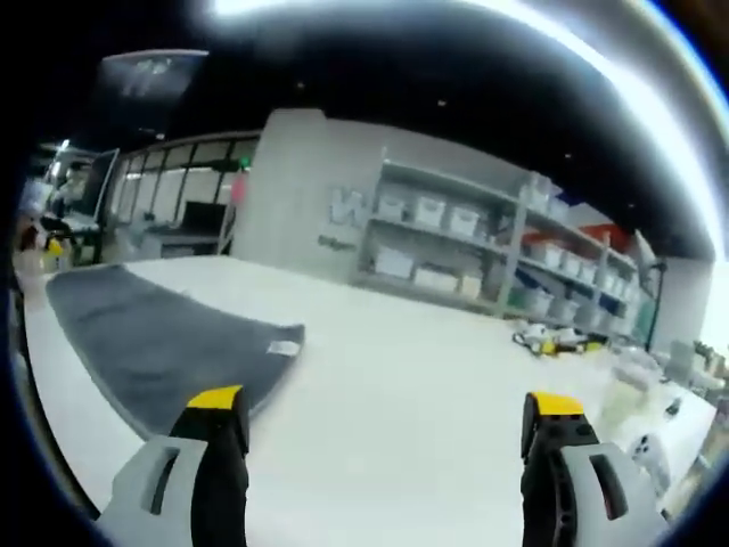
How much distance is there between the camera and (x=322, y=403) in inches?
10.26

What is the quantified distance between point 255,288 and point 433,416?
63.5 cm

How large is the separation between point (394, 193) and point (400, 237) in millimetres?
534

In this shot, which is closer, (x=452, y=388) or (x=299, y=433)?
(x=299, y=433)

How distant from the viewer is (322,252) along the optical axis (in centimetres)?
279.9

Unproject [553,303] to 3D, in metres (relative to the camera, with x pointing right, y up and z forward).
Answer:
(2.158, -0.253, 2.448)

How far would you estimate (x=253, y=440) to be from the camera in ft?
0.551

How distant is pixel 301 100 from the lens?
2.387 m

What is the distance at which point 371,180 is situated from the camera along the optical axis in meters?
2.718

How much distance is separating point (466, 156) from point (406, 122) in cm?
88.7

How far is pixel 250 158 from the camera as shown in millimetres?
3121

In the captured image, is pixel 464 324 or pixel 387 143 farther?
pixel 387 143

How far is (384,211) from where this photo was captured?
2.296 m

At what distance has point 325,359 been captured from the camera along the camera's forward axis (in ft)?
1.246

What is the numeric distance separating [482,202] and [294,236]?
2.268 meters

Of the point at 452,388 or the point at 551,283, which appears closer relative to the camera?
the point at 452,388

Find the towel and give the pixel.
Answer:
(147, 335)

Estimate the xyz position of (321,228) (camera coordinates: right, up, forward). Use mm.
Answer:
(-688, 652, 2765)
